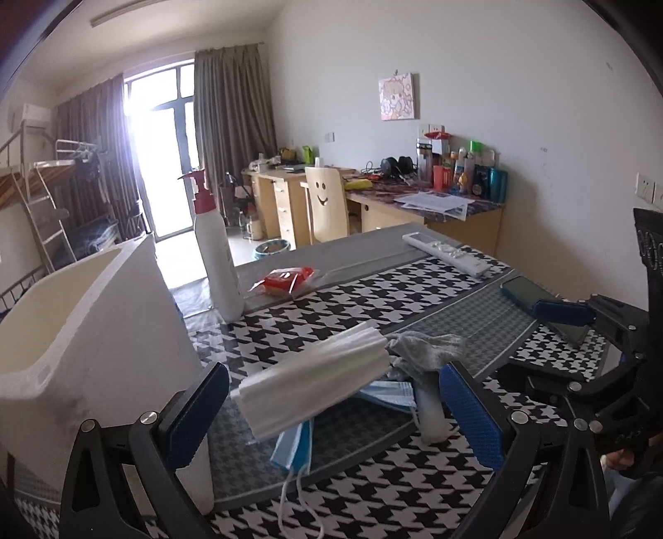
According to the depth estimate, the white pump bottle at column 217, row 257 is 279 millimeters from the camera.
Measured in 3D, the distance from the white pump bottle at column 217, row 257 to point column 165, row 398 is 184 millimeters.
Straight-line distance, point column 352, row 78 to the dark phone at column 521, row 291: 1917 millimeters.
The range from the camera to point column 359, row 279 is 399 millimeters.
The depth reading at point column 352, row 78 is 1418 millimeters.
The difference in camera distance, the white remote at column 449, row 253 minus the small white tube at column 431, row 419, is 245 millimeters.
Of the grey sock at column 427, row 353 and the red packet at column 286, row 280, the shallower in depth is the grey sock.
